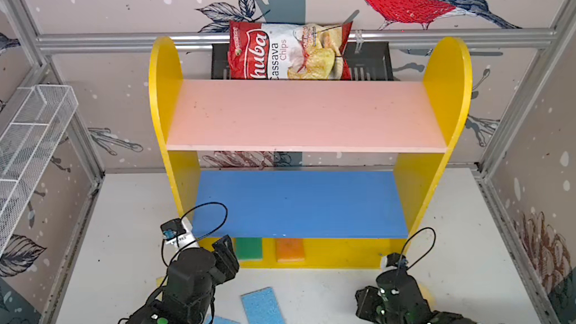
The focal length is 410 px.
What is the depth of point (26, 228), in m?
0.956
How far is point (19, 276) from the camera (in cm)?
91.3
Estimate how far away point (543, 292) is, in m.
1.020
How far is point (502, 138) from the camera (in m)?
1.168
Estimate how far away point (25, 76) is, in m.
0.934
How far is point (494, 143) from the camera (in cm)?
120.2
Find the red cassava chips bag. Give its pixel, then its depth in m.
(258, 51), 0.883 m
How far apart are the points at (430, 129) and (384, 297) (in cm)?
31.8
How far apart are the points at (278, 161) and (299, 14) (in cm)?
44.8
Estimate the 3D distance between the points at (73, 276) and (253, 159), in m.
0.592
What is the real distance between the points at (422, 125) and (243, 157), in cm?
61.5
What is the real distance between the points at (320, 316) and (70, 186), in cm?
76.7
